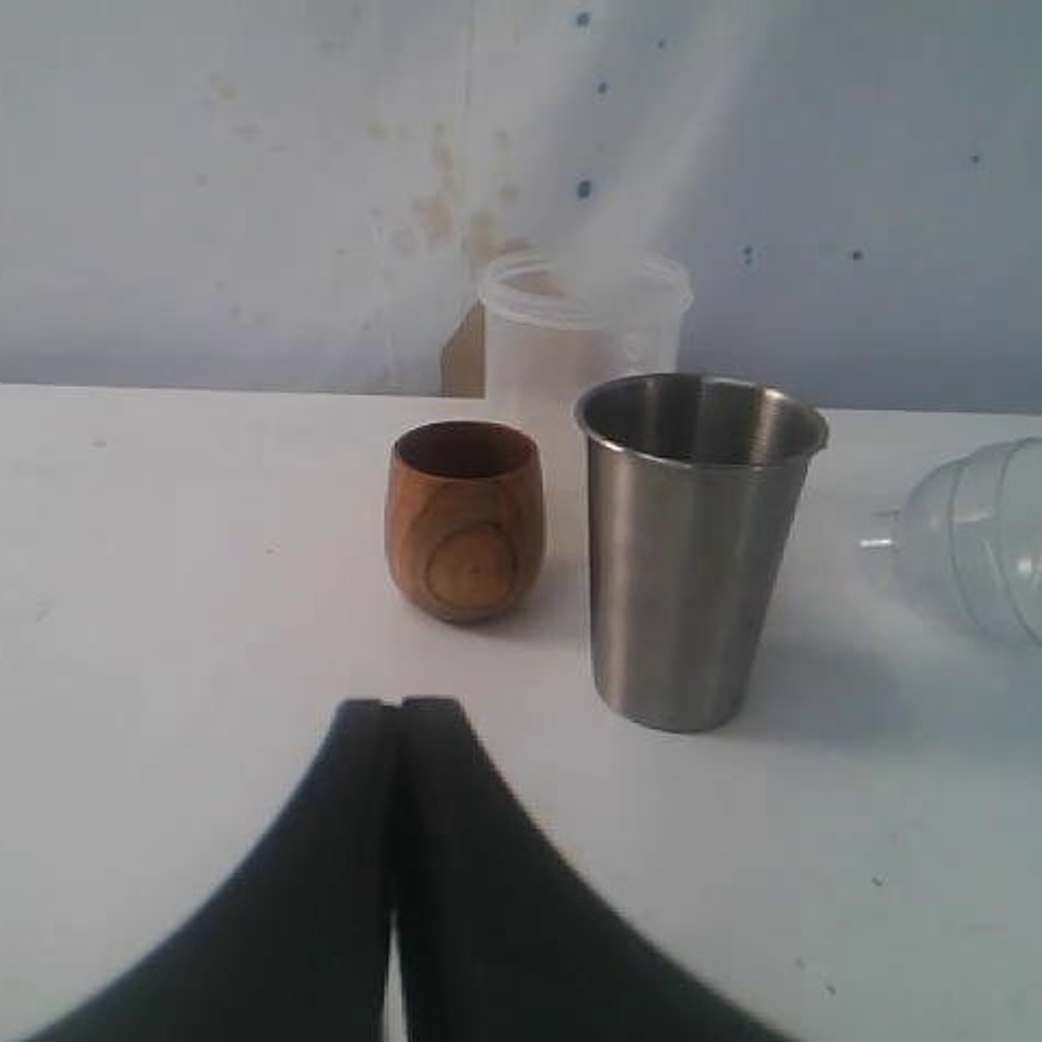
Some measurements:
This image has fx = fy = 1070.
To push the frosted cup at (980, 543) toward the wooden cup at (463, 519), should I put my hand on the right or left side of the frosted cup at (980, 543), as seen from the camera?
right
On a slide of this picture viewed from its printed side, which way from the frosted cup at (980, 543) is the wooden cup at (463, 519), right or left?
left
